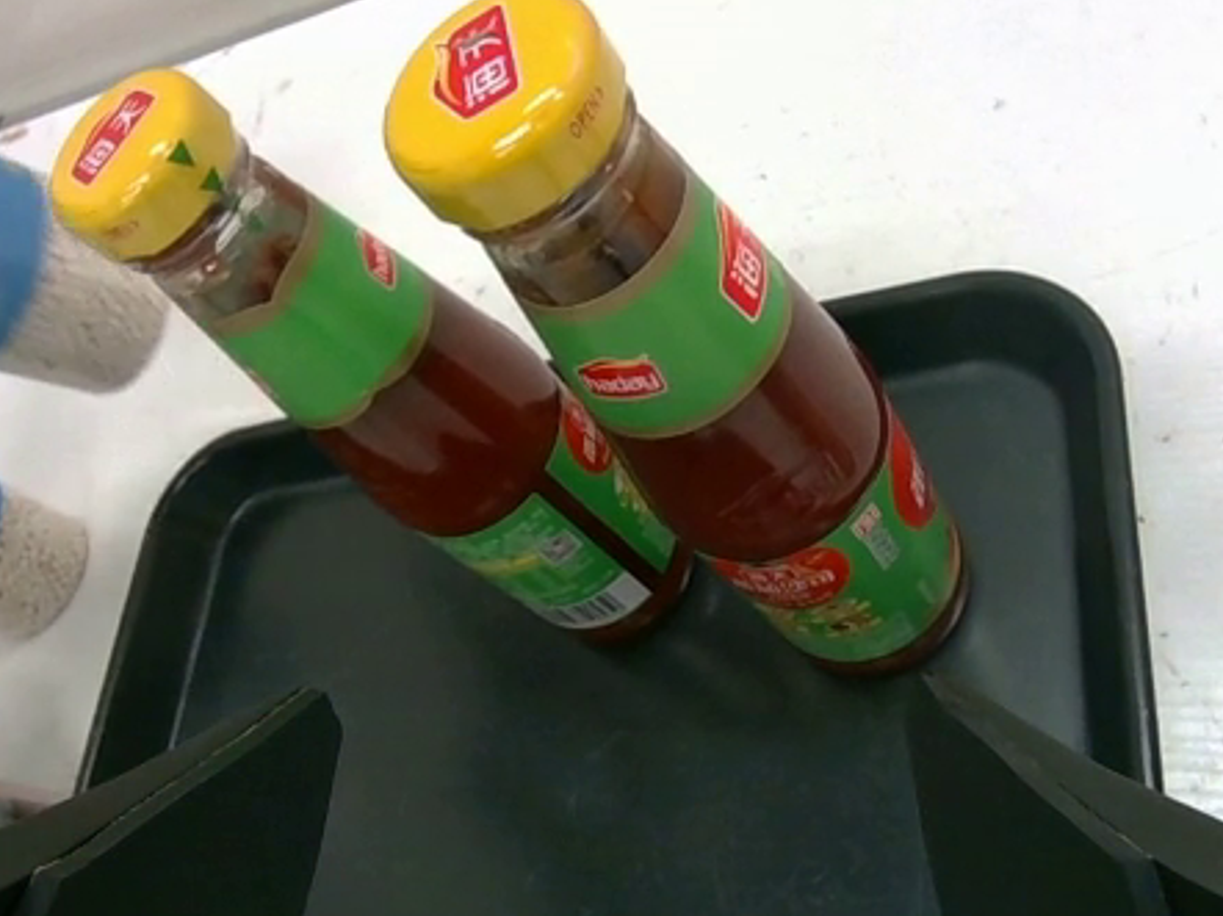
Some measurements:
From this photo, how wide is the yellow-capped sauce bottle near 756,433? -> around 3.9 centimeters
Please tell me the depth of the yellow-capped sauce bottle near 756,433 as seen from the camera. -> around 19.0 centimeters
